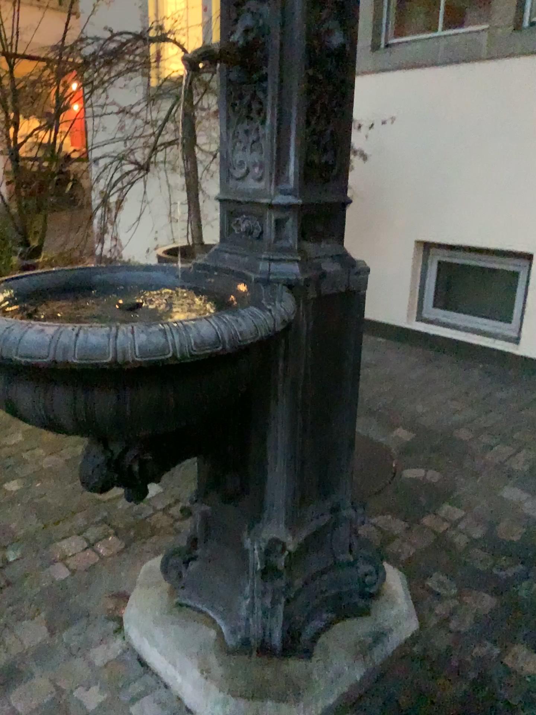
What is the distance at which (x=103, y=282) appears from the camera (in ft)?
4.47

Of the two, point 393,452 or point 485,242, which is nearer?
point 393,452

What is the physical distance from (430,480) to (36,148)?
2.26m

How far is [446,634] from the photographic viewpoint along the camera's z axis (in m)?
1.64

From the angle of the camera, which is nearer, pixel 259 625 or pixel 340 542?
pixel 259 625

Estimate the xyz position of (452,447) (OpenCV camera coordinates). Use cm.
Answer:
(82, 43, 264)

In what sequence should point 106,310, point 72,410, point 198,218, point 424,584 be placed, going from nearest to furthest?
point 72,410 < point 106,310 < point 424,584 < point 198,218

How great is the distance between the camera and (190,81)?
2.39 metres

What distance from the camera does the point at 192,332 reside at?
919 millimetres

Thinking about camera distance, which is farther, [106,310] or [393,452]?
[393,452]

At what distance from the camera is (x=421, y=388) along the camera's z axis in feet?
10.7

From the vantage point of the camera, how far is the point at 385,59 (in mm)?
3721

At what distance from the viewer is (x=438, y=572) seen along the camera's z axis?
1.87 meters

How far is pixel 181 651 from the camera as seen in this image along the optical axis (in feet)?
4.82

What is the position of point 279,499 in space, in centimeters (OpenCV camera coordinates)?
(3, 36, 142)

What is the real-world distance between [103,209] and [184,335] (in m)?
1.93

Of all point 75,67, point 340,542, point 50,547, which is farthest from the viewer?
point 75,67

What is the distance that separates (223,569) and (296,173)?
1023 millimetres

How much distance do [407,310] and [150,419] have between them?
3299 millimetres

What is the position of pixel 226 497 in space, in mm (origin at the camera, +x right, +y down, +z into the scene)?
(-104, 378, 1520)

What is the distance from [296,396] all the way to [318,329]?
6.5 inches

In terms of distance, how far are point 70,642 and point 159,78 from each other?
7.18 feet

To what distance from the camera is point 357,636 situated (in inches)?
59.7
